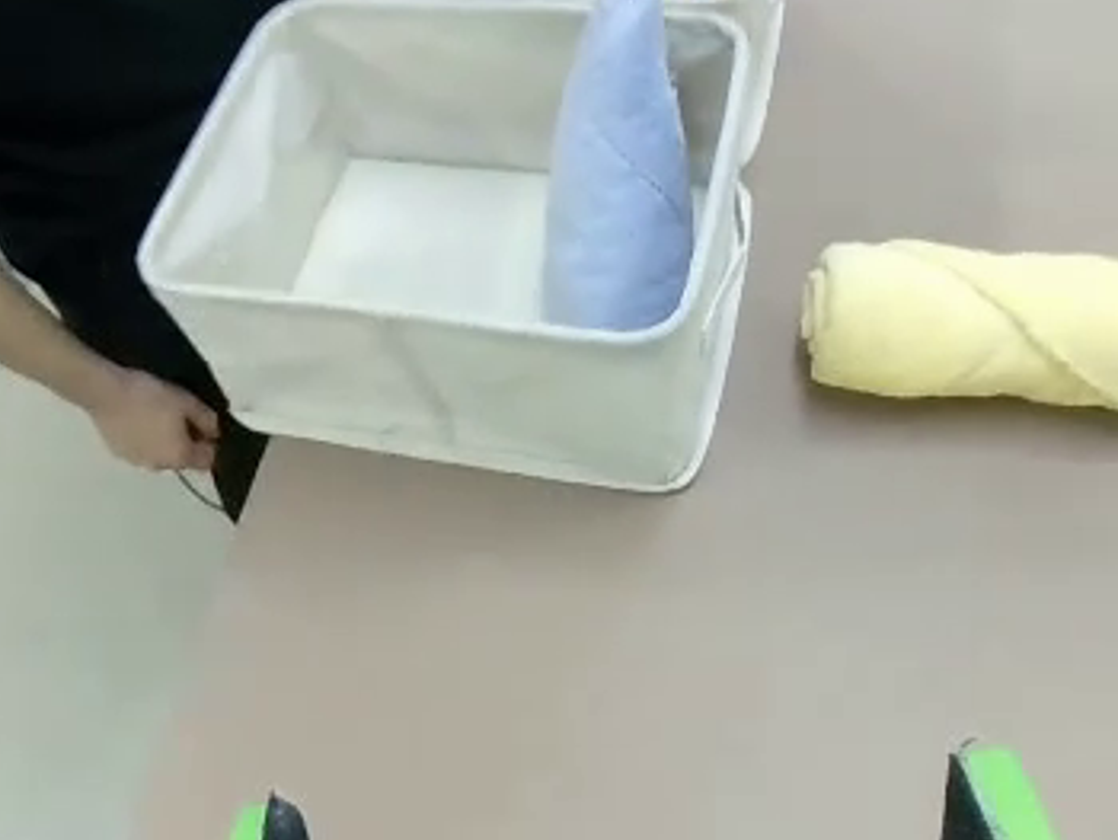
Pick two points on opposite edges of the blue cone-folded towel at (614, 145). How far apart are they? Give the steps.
Physical size: about 6.6 cm
Edge pixels: (554, 145), (685, 145)
Apparent size = 685 - 554 = 131 px
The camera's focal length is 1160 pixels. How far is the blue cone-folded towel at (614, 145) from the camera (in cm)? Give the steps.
Distance from the camera = focal length * physical size / apparent size = 1160 * 6.6 / 131 = 58.4 cm
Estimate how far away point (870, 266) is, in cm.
57.8
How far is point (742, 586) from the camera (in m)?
0.584
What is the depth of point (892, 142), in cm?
70.0
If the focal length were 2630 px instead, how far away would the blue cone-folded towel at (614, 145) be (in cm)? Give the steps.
Distance from the camera = focal length * physical size / apparent size = 2630 * 6.6 / 131 = 132.5 cm
